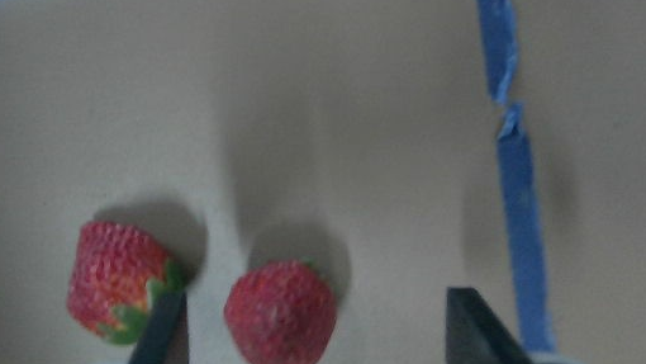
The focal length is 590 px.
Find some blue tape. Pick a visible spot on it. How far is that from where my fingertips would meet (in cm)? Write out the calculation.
Where the fingertips would meet: pixel (315, 318), depth ≈ 16.0 cm
Blue tape: pixel (523, 218), depth ≈ 17.1 cm
Forward = object depth − fingertip depth = 17.1 − 16.0 = 1.1 cm
Right of the fingertips ≈ 6.1 cm
Down from the fingertips ≈ -2.5 cm
Straight-line distance = √(forward² + right² + down²) = √(1.1² + 6.1² + (-2.5)²) = 6.7 cm
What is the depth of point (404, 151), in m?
0.174
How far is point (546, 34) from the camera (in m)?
0.168
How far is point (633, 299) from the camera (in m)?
0.168
